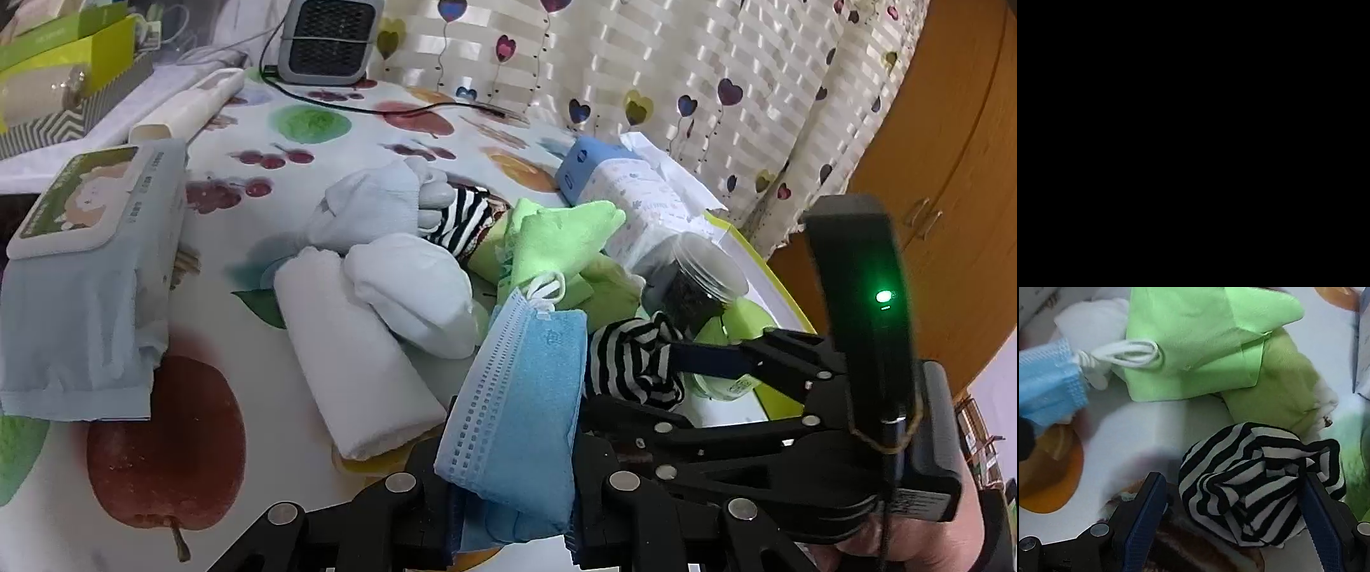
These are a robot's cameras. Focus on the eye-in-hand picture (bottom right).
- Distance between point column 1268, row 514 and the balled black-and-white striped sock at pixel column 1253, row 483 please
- 0.6 in
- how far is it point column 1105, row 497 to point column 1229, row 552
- 2.9 in
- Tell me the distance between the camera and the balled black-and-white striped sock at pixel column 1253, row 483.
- 4.4 in
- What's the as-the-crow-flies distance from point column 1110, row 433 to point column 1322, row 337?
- 7.3 in
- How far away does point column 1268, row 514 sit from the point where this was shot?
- 4.2 in
